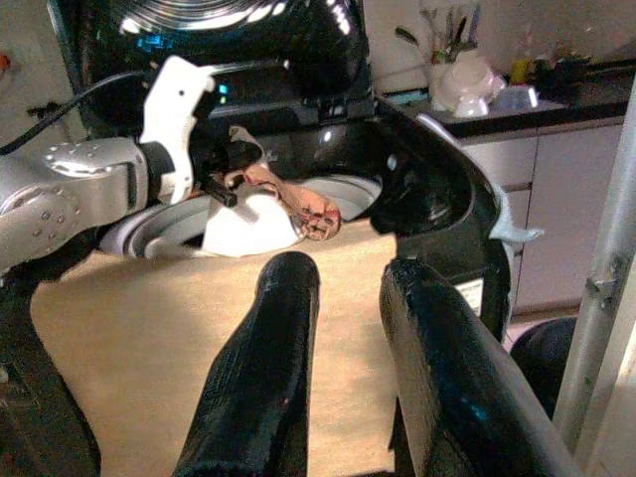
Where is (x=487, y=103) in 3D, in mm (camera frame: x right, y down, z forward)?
(415, -315, 971)

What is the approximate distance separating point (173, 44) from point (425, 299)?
654mm

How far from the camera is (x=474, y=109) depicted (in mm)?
955

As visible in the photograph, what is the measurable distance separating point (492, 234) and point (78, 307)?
1.278ft

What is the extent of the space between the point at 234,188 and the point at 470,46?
3.146ft

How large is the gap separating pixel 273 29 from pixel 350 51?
0.395 feet

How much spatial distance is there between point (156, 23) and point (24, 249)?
0.485 m

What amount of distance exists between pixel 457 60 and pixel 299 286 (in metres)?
1.092

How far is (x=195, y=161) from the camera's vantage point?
1.151 feet

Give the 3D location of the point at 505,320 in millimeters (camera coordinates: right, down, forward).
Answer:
(190, 87, 402)

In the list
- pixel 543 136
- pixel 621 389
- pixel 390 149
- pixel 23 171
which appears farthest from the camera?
pixel 543 136

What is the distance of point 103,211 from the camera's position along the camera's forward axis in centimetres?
28.3

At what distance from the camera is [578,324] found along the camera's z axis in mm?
376

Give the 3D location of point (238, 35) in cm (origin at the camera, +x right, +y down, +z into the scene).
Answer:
(-11.8, -30.0, 60.5)

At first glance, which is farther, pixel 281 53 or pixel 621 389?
pixel 281 53

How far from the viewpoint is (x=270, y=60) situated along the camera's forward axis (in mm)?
625

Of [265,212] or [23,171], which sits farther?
[265,212]

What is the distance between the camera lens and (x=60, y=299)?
366 mm

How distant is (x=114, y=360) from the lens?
0.388m

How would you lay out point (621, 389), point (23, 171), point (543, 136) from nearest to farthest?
1. point (23, 171)
2. point (621, 389)
3. point (543, 136)

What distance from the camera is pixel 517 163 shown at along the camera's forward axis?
93.3cm

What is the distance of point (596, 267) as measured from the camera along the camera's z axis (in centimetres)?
34.7

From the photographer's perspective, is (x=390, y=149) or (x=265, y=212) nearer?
(x=265, y=212)
